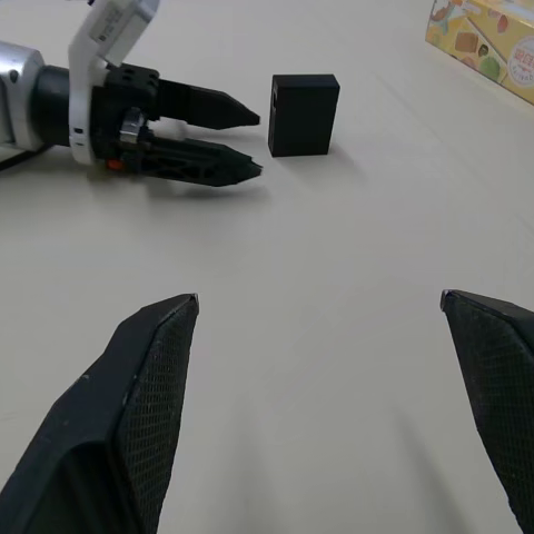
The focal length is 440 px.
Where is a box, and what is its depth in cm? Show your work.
Pixel: (304, 112)
Edge pixels: (304, 75), (304, 155)
Apparent size = 155 - 75 = 80 px
Actual size ≈ 5.4 cm
Depth = focal length · actual size / apparent size = 440 · 5.4 / 80 = 29.7 cm
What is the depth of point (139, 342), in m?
0.073
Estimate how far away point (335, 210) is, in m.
0.284
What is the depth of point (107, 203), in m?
0.268
